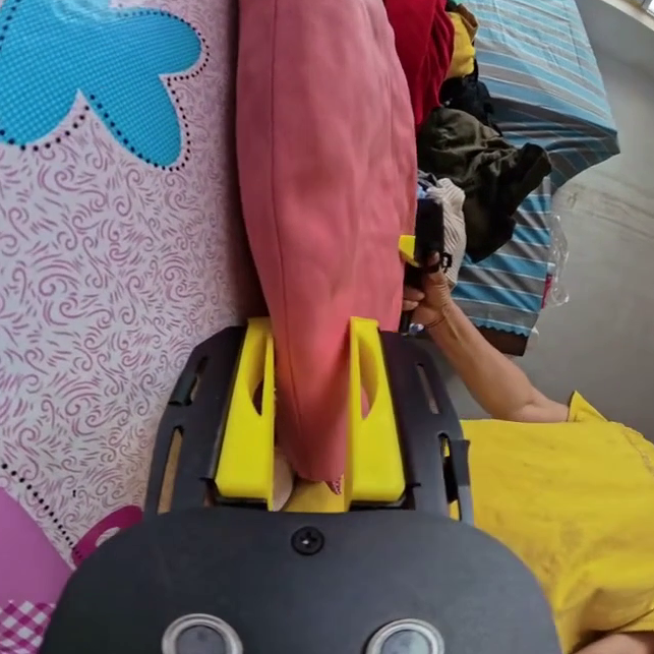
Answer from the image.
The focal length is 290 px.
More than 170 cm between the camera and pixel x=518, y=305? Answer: No.
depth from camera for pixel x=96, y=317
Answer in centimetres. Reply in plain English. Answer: Pixel x=96, y=317 appears at a camera distance of 7.5 cm.
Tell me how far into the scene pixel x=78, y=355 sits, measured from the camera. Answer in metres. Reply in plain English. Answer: Seen from the camera, pixel x=78, y=355 lies at a depth of 0.069 m.
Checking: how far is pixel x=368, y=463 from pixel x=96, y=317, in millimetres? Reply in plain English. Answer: Straight-line distance, pixel x=368, y=463 to pixel x=96, y=317: 95 mm.
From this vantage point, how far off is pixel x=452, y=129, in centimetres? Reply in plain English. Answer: From the viewpoint of this photo, pixel x=452, y=129 is 65.3 cm away.
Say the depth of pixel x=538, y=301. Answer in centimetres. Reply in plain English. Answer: Seen from the camera, pixel x=538, y=301 lies at a depth of 111.6 cm.
